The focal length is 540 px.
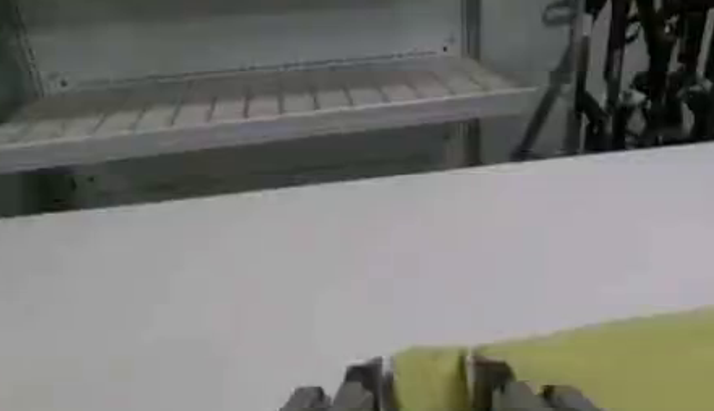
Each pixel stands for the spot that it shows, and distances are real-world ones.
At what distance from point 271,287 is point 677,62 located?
1083 mm

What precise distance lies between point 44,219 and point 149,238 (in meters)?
0.103

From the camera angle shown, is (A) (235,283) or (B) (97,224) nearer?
(A) (235,283)

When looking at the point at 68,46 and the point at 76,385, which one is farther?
the point at 68,46

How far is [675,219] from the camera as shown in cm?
33.1

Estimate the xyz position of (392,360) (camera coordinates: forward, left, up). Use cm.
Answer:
(23.1, -1.6, -6.8)

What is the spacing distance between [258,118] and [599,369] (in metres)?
0.707

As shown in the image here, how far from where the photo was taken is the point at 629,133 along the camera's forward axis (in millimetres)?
1007

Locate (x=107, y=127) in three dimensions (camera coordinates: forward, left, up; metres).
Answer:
(0.867, 0.385, 0.120)

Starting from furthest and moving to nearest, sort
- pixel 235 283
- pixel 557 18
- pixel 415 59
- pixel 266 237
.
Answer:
pixel 415 59 > pixel 557 18 > pixel 266 237 > pixel 235 283

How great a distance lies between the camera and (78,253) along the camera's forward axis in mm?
358

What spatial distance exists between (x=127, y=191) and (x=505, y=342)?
1117 millimetres

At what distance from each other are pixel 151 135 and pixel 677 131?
103.2 cm

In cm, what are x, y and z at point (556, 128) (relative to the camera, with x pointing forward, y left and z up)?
(85.3, -32.3, 12.4)

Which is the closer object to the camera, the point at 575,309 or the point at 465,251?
the point at 575,309

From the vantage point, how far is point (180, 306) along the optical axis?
290 millimetres

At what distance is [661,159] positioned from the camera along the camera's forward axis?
1.398ft

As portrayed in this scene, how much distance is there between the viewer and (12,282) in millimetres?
329

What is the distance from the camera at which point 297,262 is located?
320 mm

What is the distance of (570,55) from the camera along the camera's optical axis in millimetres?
787

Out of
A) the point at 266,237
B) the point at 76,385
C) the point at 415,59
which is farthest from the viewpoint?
the point at 415,59

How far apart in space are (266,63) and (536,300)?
39.82 inches

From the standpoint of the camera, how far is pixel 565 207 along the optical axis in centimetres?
35.9
